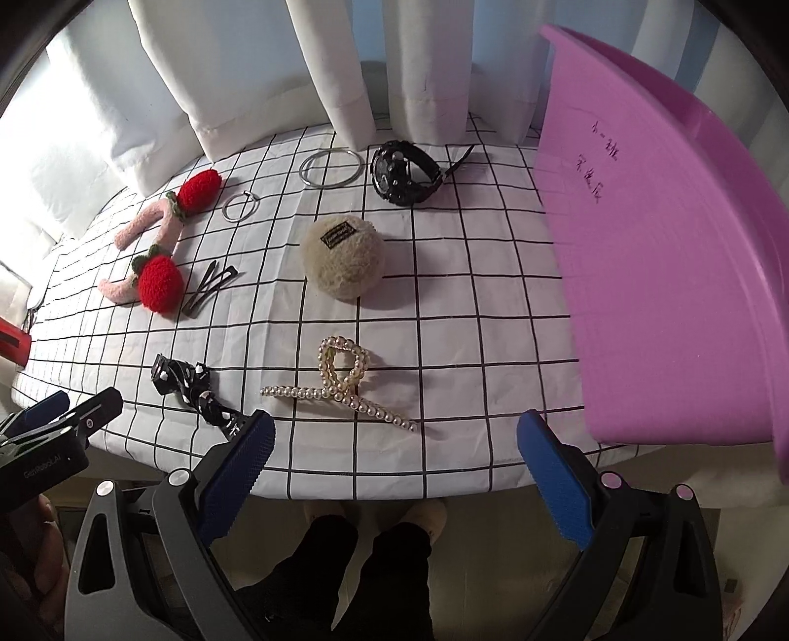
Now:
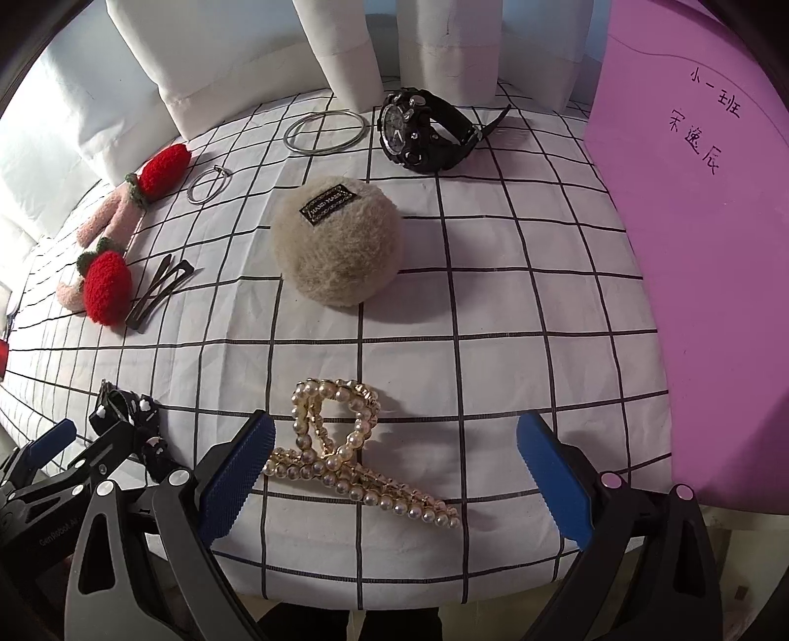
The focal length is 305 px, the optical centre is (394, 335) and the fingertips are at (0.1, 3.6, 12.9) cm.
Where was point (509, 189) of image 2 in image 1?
[464, 216]
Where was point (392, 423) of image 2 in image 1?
[377, 370]
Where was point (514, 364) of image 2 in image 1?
[455, 336]
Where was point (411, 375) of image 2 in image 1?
[389, 341]
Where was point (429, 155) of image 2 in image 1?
[406, 195]
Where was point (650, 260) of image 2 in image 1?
[568, 266]
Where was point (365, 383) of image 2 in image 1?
[361, 346]
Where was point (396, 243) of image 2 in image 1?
[381, 260]
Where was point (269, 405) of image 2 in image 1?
[299, 360]
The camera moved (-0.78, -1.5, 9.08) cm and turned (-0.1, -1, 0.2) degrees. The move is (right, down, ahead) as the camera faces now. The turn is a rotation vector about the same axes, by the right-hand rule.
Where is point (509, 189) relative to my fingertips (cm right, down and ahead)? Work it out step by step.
In image 1: (464, 216)
Lens distortion: too large to triangulate
Depth by eye ≈ 18.3 cm
Right of the camera ≈ 8.0 cm
Down from the camera ≈ -10.2 cm
Offset = (right, down, depth) - fingertips = (8.0, -10.2, 18.3) - (0.1, 3.6, 12.9) = (7.9, -13.8, 5.4) cm
Between the fingers? no
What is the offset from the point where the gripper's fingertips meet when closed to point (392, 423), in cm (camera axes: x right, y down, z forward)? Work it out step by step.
In image 1: (377, 370)
Lens distortion: small
With the camera's turn undone = (377, 370) rotated by (0.1, 1, -0.2) degrees = (382, 369)
Disparity in y = 369 - 423 = -54 px
Pixels from centre = 369 - 335 = 34 px
Depth = (focal length · move down - pixels from centre · move ahead) / disparity = (305 · (-1.5) - 34 · 9.08) / (-54) = (-457.5 - 308.72) / (-54) = -766.22 / (-54) = 14.2 cm
Right of the camera = (x - centre x) · depth / focal length = (392 - 394) · 14.2 / 305 = -0.1 cm
Down from the camera = (y - centre y) · depth / focal length = (423 - 335) · 14.2 / 305 = 4.1 cm
Offset = (right, down, depth) - fingertips = (-0.1, 4.1, 14.2) - (0.1, 3.6, 12.9) = (-0.2, 0.5, 1.3) cm
Between the fingers? maybe
